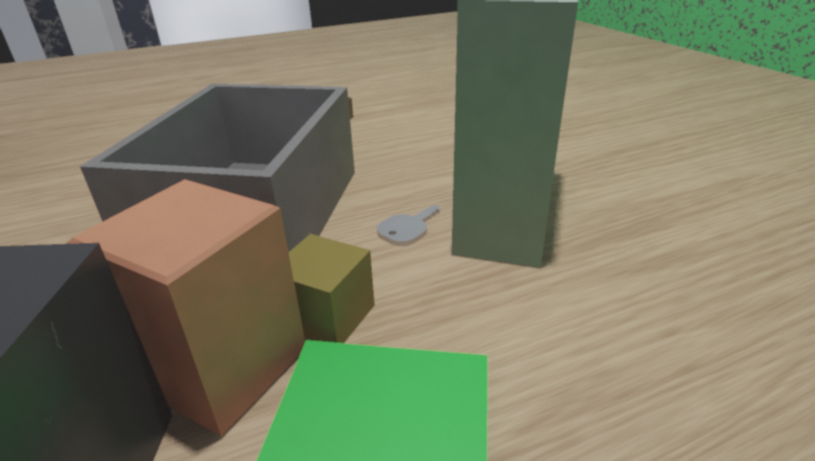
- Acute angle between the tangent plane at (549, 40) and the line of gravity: 0 deg
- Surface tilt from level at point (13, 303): 0 deg
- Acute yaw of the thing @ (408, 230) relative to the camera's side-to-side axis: 48 deg
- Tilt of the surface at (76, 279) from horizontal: 89 deg
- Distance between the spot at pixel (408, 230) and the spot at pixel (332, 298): 9 centimetres
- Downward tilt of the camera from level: 33 deg
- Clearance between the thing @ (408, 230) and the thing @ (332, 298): 4 centimetres
